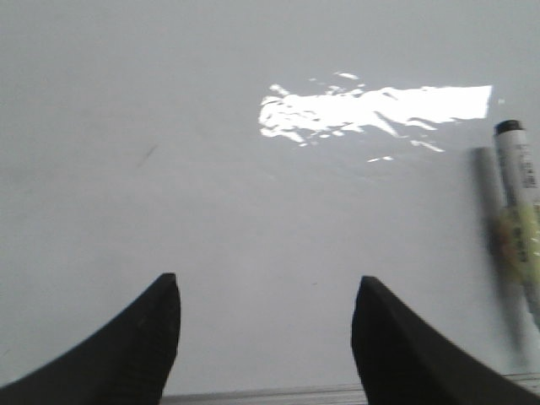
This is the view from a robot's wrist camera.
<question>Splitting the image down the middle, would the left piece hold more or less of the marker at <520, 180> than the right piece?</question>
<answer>less</answer>
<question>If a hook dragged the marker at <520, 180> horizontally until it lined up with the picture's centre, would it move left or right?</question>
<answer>left</answer>
